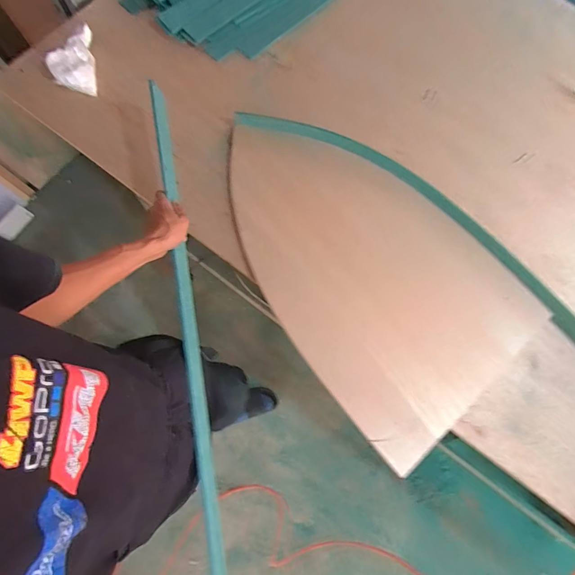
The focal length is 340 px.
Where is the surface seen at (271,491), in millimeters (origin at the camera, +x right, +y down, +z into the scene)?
(-64, 795, 1319)

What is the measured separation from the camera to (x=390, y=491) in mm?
1337

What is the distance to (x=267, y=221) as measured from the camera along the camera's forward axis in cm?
72.9

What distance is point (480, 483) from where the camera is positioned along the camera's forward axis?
51.55 inches

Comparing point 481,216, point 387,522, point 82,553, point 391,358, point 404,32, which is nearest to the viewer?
point 82,553

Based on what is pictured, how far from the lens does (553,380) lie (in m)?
0.694

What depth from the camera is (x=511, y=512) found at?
4.095ft

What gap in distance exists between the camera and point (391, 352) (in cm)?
69.1

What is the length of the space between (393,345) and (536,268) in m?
0.378

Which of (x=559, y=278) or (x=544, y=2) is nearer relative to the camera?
(x=559, y=278)

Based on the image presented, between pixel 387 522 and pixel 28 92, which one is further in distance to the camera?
pixel 387 522

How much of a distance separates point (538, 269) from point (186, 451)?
81.2 centimetres

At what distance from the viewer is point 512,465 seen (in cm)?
64.6

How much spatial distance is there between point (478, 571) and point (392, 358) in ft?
3.978

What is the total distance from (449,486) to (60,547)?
4.851ft

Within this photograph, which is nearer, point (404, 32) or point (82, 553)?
point (82, 553)

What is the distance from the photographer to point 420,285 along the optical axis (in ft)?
2.348

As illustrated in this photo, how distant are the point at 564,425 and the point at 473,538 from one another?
932 mm

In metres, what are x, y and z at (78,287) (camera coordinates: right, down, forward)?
(-0.296, 0.000, 0.477)

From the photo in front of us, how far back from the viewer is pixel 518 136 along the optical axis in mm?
824

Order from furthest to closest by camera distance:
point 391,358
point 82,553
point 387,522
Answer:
point 387,522 → point 391,358 → point 82,553

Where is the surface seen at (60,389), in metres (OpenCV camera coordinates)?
(-0.175, 0.079, 0.261)

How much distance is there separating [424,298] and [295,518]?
1070 mm
